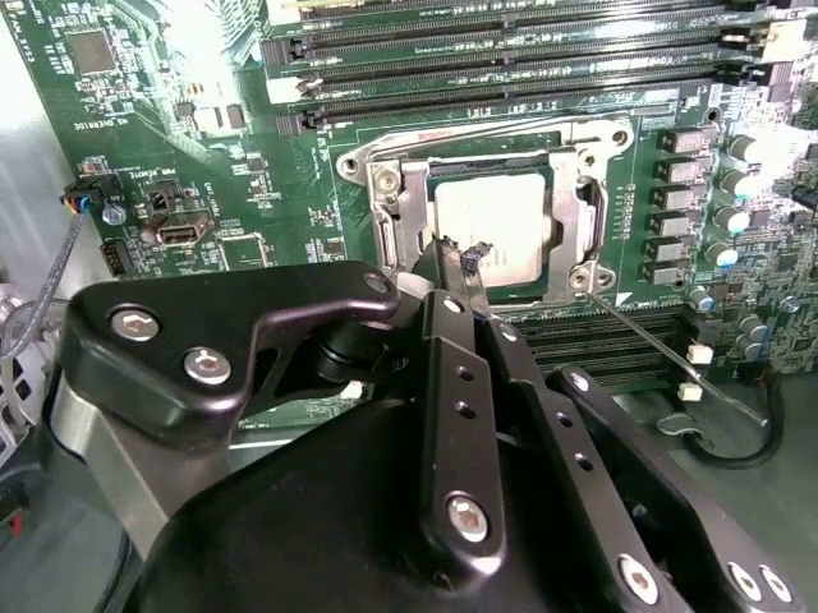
Query: What's the depth of the chip near (90,47) in this frame? Use inches. Leave out the unit.
Result: 6.1
Query: I need the width of the chip near (90,47). Use inches. Leave out the unit.
Result: 0.5
